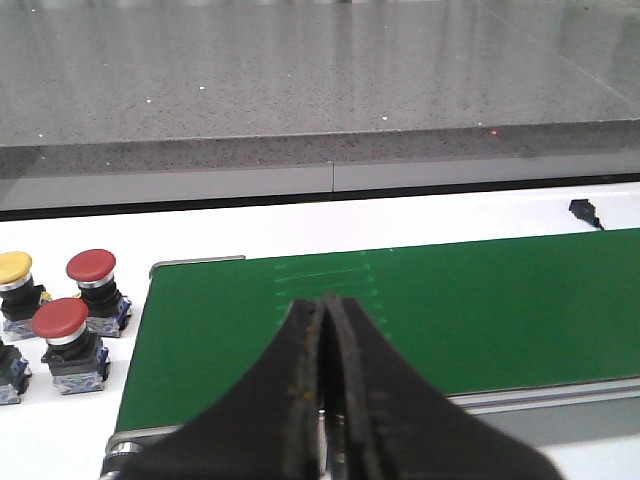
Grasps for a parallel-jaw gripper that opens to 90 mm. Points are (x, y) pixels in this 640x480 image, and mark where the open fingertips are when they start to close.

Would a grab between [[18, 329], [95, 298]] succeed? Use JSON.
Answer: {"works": false, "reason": "misses"}

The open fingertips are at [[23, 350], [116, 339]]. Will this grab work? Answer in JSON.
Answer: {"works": true}

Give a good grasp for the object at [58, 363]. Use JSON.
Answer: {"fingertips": [[29, 360], [110, 323]]}

